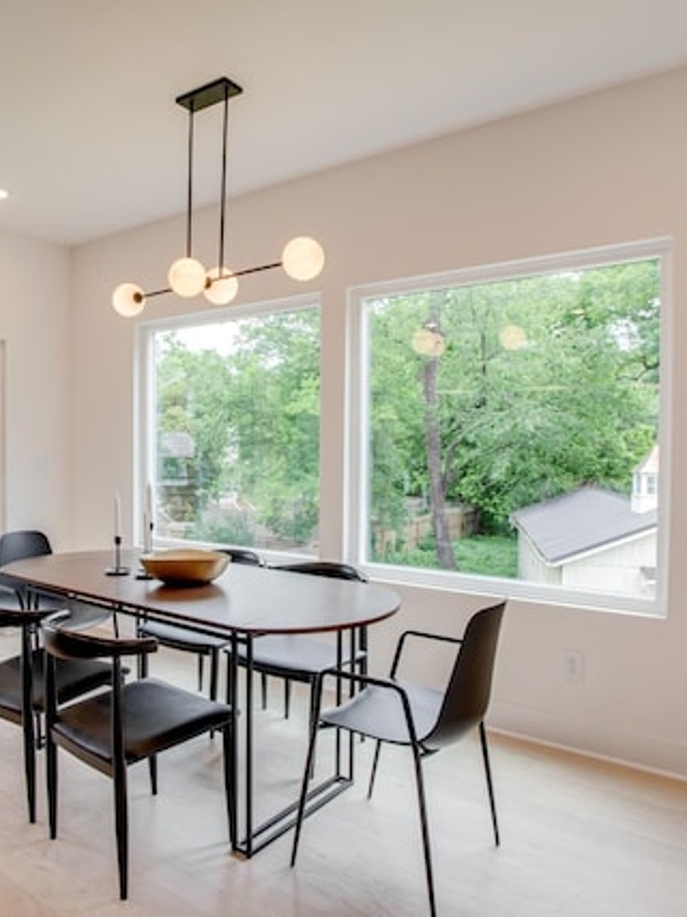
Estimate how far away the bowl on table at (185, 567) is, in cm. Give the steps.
Edge pixels: (139, 563), (230, 563)
Physical size ≈ 34.9 cm
Apparent size = 230 − 139 = 91 px
Focal length ≈ 670 px
Distance from the camera = focal length × physical size / apparent size = 670 × 34.9 / 91 = 257.0 cm
